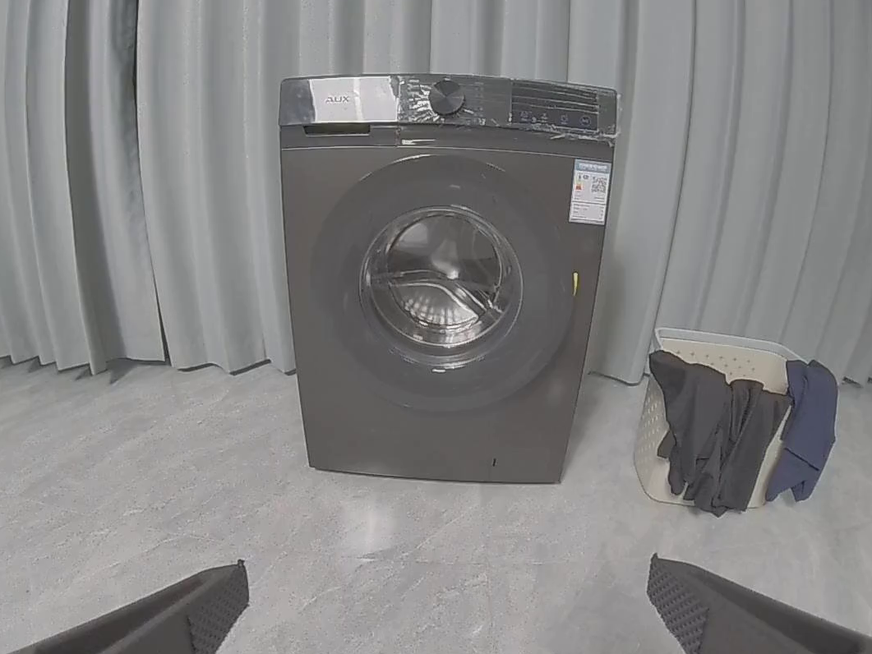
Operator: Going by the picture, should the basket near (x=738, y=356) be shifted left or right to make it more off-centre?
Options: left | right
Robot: right
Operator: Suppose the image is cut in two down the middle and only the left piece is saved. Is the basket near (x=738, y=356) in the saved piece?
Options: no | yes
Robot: no
